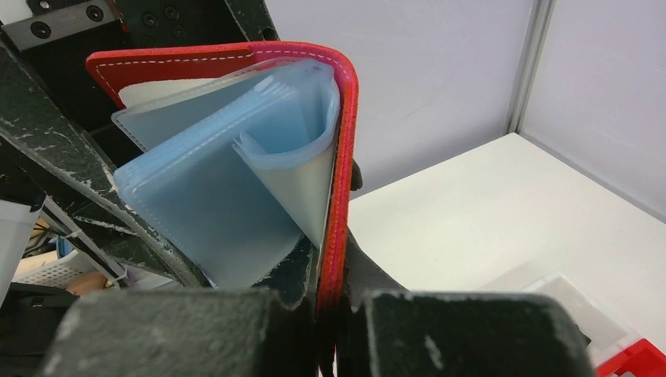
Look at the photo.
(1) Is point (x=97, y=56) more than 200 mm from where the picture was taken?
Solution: No
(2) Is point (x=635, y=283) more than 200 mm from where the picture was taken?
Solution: Yes
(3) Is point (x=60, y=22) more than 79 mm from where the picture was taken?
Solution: Yes
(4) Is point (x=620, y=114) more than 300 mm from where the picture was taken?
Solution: Yes
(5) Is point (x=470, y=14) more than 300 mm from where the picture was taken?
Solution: Yes
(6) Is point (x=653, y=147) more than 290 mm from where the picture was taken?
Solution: Yes
